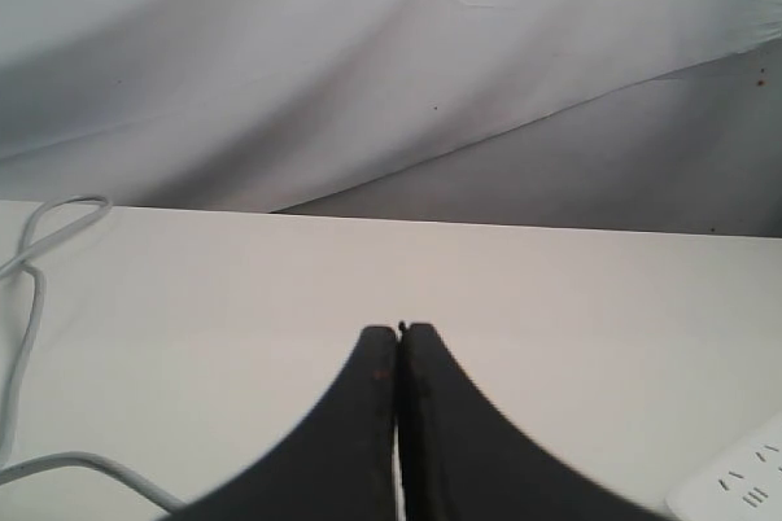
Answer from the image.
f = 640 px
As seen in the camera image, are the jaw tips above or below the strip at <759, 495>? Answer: The jaw tips appear above the strip at <759, 495> in the camera image.
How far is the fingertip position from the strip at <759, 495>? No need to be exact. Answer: It measures 331 mm.
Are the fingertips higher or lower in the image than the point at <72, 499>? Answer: The fingertips are higher in the image.
